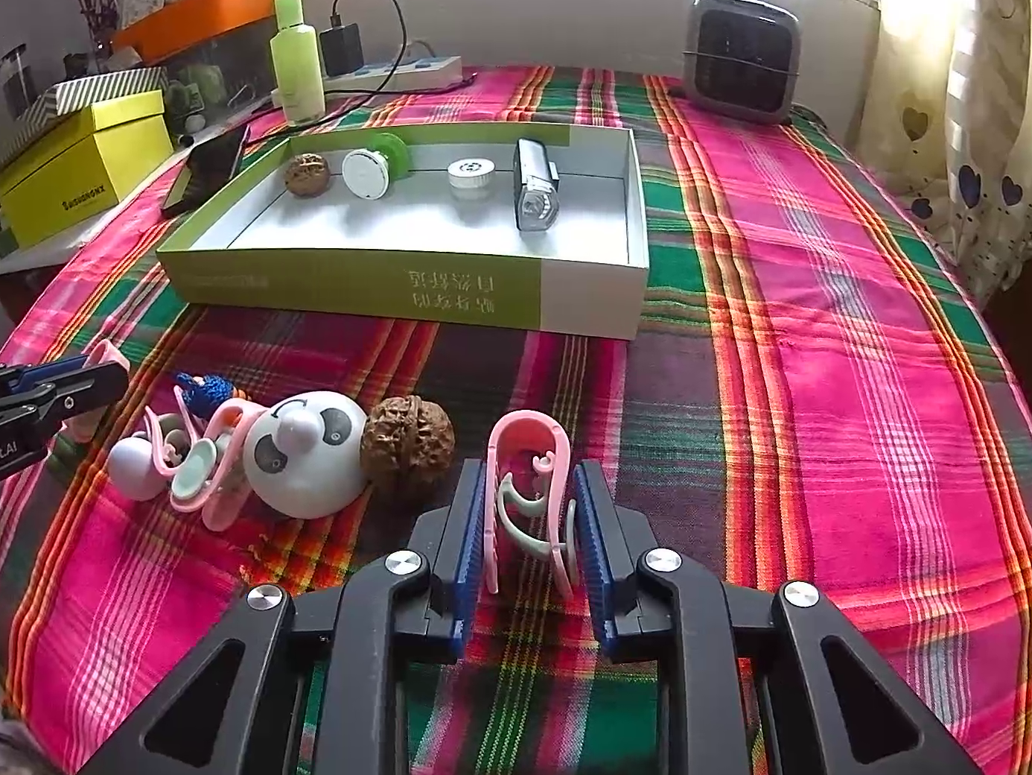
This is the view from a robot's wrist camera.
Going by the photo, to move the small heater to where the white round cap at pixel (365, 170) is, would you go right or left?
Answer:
Left
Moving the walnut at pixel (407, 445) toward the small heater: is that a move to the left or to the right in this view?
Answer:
Right
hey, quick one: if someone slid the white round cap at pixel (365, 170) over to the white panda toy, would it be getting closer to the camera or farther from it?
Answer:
Closer
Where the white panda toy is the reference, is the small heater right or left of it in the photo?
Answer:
Right
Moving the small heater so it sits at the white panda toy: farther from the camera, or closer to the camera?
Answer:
Closer
